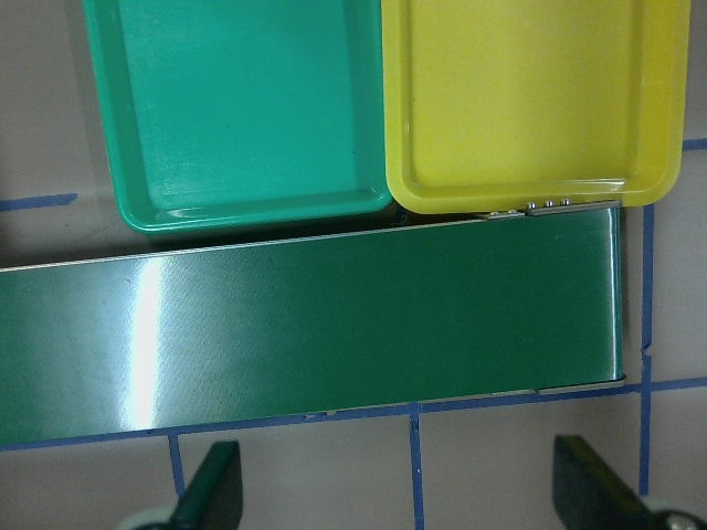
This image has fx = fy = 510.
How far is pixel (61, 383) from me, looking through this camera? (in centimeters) Approximately 43.3 centimeters.
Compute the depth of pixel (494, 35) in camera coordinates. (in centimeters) Approximately 46.1 centimeters.
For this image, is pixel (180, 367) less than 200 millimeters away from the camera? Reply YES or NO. NO.
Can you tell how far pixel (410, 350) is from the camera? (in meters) Approximately 0.433 meters.
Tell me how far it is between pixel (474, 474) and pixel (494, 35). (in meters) Approximately 0.428 meters.
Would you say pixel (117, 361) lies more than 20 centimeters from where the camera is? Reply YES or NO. YES.
